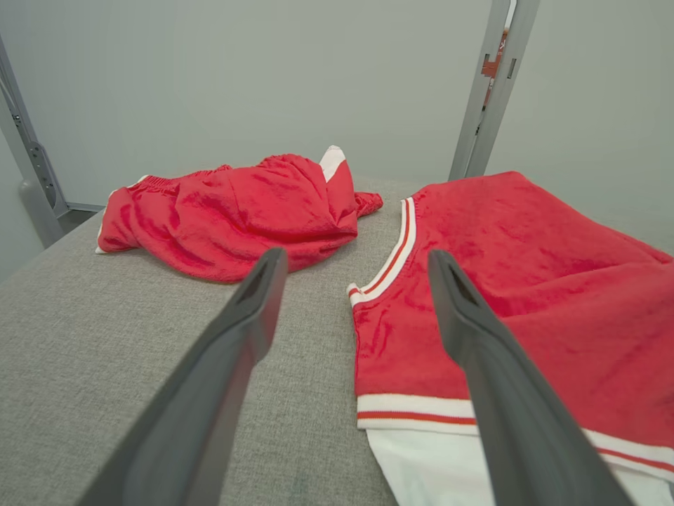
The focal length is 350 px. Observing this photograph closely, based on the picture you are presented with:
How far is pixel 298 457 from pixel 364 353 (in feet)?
0.208

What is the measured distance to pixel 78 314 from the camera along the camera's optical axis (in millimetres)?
233

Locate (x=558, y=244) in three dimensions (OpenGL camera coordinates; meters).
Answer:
(0.176, 0.007, -0.265)

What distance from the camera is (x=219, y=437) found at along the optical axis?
0.217ft

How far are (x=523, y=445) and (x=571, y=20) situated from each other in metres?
0.749

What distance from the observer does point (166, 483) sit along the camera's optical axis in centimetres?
5.5

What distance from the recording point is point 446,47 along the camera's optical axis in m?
0.597

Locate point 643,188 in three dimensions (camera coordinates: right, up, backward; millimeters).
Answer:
(653, 136, -689)

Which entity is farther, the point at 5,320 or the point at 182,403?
the point at 5,320

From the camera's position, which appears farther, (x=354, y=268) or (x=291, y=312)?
(x=354, y=268)

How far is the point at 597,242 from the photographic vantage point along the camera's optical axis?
0.851 feet

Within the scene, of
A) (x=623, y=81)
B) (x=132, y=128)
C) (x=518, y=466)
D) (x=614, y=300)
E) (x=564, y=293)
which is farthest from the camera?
(x=132, y=128)

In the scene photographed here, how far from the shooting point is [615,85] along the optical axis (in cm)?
58.9

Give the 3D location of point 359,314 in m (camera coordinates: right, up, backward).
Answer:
(0.014, -0.039, -0.217)

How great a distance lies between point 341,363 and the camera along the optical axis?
20.9 cm

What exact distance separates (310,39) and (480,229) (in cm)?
52.9

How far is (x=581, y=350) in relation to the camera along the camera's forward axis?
0.189 m

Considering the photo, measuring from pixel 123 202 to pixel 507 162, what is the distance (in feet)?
2.264

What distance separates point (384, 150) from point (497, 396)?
0.704m

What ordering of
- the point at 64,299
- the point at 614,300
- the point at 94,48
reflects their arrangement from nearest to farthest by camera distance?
the point at 614,300
the point at 64,299
the point at 94,48

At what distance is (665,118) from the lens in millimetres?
606

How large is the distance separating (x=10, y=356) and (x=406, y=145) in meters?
0.674

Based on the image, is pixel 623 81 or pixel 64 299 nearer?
pixel 64 299
